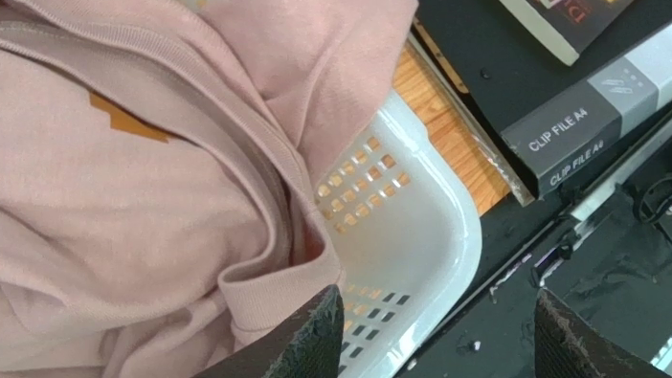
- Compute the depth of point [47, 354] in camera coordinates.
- About 267 mm.
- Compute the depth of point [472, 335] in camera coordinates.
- About 374 mm.
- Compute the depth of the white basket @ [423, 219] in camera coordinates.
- About 289 mm.
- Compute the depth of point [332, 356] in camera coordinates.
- About 129 mm.
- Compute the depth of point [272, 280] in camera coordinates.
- About 252 mm.
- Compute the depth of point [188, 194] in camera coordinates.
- About 255 mm.
